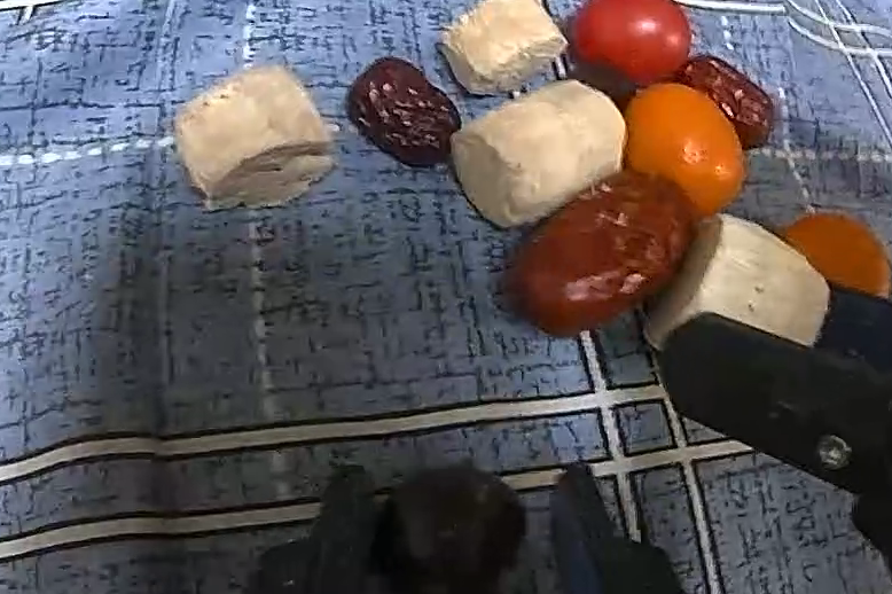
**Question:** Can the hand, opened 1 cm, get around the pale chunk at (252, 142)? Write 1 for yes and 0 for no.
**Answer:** 0

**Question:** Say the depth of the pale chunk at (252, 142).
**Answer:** 12.6 cm

